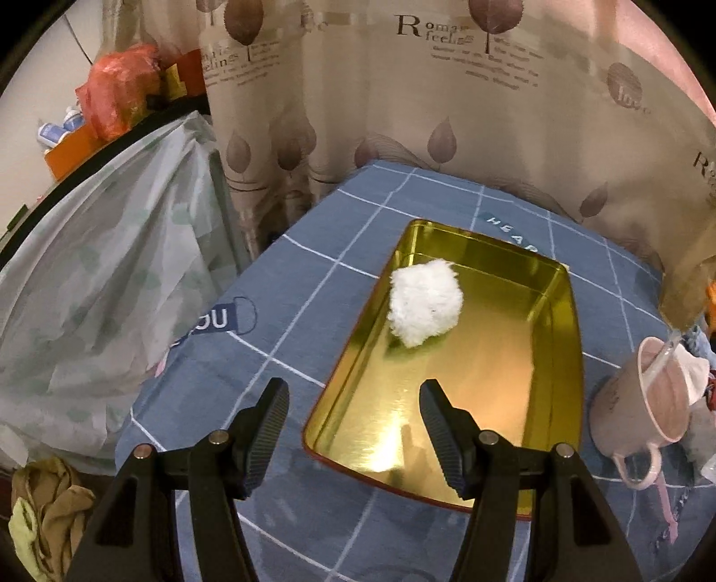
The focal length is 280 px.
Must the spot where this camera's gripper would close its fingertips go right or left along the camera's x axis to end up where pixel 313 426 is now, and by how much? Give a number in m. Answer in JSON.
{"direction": "left", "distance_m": 0.024}

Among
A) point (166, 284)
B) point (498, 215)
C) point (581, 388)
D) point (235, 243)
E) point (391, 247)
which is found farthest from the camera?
point (235, 243)

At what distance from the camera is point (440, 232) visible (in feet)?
0.86

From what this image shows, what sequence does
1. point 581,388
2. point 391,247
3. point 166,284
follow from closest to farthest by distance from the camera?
point 581,388, point 391,247, point 166,284

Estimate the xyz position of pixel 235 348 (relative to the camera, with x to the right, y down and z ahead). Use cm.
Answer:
(-10.6, 3.5, 23.0)

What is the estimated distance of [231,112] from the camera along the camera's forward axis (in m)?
0.36

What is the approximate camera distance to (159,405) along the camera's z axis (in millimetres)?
188

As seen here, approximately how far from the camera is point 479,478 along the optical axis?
0.06m

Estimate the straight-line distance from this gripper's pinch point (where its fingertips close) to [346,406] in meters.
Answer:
0.08

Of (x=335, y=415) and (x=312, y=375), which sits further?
(x=312, y=375)

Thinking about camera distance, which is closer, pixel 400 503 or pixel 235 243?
pixel 400 503

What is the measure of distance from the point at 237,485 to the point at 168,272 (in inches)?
24.10

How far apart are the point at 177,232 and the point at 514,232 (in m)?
0.64

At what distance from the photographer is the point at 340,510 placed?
15.0 cm

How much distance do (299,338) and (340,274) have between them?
3.31 inches

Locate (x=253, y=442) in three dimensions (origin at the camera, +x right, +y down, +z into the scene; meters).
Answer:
(-0.030, 0.041, 0.073)

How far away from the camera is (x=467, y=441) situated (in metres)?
0.07

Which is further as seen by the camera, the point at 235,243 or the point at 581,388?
the point at 235,243

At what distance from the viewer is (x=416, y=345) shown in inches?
8.53

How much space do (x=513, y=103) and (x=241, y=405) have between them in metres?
0.52

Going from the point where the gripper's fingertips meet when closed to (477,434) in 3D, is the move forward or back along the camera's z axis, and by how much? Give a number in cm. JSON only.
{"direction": "back", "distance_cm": 5.6}

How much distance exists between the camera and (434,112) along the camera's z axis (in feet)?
1.16

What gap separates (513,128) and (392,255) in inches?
13.03

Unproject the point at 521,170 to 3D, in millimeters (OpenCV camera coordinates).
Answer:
(281, -231, 352)

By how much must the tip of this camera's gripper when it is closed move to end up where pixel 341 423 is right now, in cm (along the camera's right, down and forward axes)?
(-0.8, 4.9, 5.8)

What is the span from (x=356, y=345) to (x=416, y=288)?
0.06m

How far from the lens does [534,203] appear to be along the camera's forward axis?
0.38 meters
